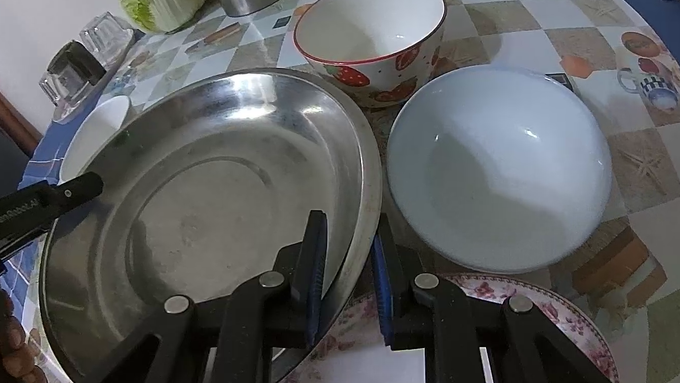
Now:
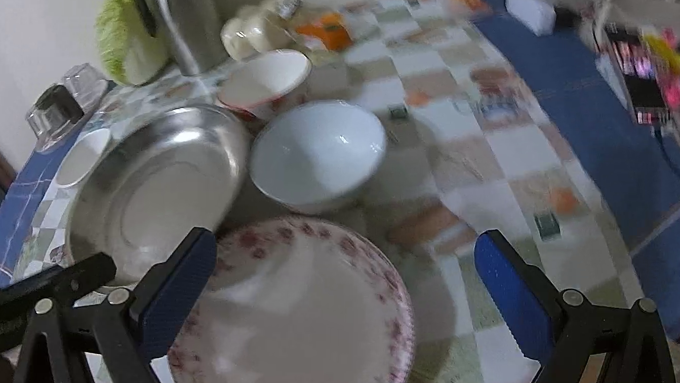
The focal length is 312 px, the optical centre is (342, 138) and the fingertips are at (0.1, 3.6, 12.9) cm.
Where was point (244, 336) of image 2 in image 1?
out of view
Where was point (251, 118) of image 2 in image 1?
[358, 81]
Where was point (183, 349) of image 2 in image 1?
out of view
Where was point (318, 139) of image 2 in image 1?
[486, 127]
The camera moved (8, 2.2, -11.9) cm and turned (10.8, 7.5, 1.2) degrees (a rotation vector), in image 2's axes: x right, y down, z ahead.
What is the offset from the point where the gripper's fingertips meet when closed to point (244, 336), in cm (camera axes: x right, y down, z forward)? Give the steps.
In image 1: out of view, so can't triangulate
Depth by eye ≈ 18.9 cm
Right of the camera ≈ -7.3 cm
Down from the camera ≈ 14.7 cm
Offset = (right, down, depth) - fingertips = (-7.3, 14.7, 18.9) - (0.1, 3.6, 12.9) = (-7.4, 11.1, 6.0) cm
Would the fingertips close on that exact spot? no
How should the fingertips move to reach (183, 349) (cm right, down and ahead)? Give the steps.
In image 1: out of view, so can't triangulate
Depth by eye ≈ 17.1 cm
Right of the camera ≈ -12.0 cm
Down from the camera ≈ 15.9 cm
Offset = (right, down, depth) - fingertips = (-12.0, 15.9, 17.1) - (0.1, 3.6, 12.9) = (-12.1, 12.3, 4.2) cm
Would the fingertips close on that exact spot? no
